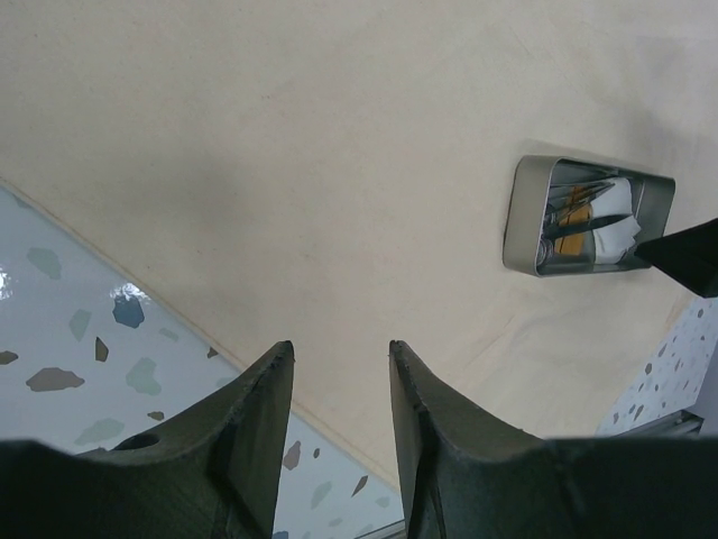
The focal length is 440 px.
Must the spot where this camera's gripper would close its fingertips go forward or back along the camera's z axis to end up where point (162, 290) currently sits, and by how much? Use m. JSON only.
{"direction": "forward", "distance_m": 0.061}

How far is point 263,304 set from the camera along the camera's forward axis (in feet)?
0.79

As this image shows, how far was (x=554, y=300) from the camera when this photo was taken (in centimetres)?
39.5

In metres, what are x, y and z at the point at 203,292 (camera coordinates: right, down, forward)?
(-0.082, 0.010, 0.221)

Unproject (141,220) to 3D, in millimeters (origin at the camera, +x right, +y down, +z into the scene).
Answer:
(-102, -24, 197)

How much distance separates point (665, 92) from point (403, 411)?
1.489 feet

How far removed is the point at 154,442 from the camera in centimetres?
6.9

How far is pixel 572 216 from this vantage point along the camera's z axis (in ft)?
1.22

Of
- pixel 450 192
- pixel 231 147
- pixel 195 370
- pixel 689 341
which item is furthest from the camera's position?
pixel 689 341

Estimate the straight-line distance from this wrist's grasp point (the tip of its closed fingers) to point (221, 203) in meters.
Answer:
0.11

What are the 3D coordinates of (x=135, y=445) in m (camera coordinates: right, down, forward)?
(-0.036, 0.027, 0.068)

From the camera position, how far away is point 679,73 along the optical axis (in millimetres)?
409

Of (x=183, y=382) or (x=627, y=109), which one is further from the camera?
(x=627, y=109)

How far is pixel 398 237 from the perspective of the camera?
0.28 metres

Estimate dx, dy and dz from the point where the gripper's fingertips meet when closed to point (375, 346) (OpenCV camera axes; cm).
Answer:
(1.4, 2.5, 14.6)

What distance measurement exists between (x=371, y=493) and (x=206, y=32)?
1.047 ft

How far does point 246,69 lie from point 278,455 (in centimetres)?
17.1

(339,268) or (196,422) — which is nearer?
(196,422)

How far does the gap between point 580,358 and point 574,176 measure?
0.20 meters

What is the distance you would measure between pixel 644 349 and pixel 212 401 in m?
0.59

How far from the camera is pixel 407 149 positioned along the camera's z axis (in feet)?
0.86

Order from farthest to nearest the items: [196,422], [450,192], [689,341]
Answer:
[689,341]
[450,192]
[196,422]

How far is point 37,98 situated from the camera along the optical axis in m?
0.17

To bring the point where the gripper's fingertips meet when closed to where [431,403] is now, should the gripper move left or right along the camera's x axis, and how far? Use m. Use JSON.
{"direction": "right", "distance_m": 0.022}

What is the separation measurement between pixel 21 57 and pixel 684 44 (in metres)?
0.50

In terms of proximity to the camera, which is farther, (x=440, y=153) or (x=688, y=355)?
(x=688, y=355)

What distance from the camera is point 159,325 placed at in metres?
0.21
